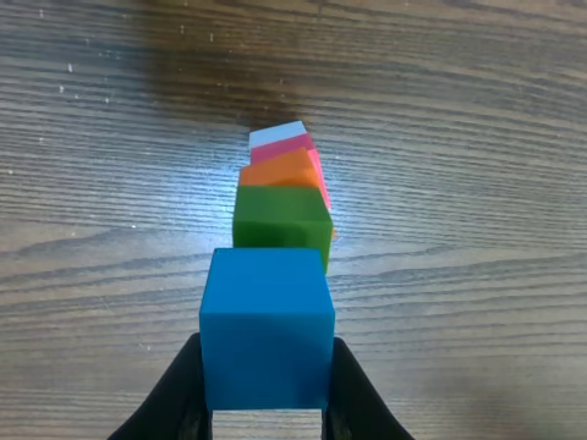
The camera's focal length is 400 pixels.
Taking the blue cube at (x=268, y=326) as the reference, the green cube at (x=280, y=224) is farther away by twenty-eight millimetres.
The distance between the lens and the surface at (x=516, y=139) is two hundred seven millimetres.
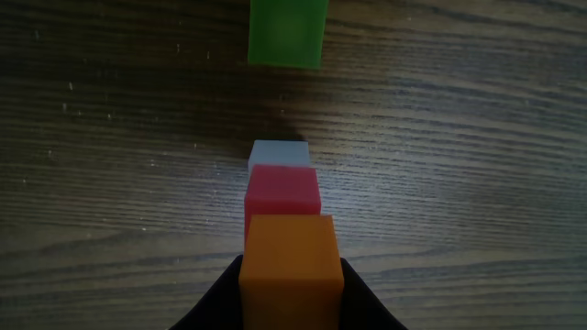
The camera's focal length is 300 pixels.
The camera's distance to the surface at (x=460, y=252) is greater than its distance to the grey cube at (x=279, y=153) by forty millimetres.
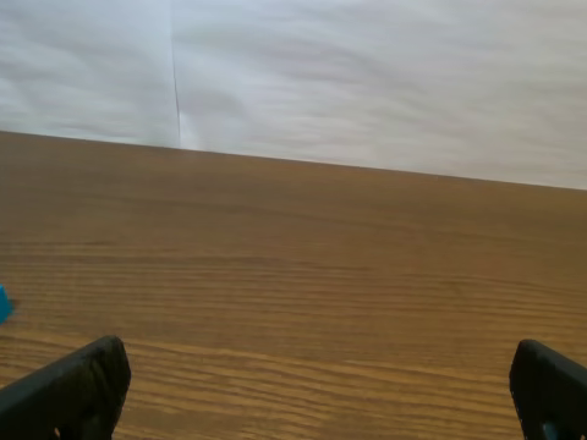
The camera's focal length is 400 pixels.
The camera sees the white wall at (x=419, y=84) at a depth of five hundred sixty-three millimetres.
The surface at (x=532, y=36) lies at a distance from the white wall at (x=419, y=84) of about one hundred fifty-six millimetres.
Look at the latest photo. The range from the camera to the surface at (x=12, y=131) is six hundred seventy millimetres.
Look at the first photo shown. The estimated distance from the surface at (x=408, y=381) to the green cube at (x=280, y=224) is two hundred seven millimetres.
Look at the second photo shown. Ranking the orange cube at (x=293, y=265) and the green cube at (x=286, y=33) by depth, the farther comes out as the green cube.
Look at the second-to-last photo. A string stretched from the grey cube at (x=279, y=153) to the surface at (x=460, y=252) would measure one hundred twenty-four millimetres.
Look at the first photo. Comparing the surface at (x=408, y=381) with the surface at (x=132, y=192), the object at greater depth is the surface at (x=408, y=381).
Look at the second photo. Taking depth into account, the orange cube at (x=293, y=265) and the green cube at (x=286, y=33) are seventy-four millimetres apart.
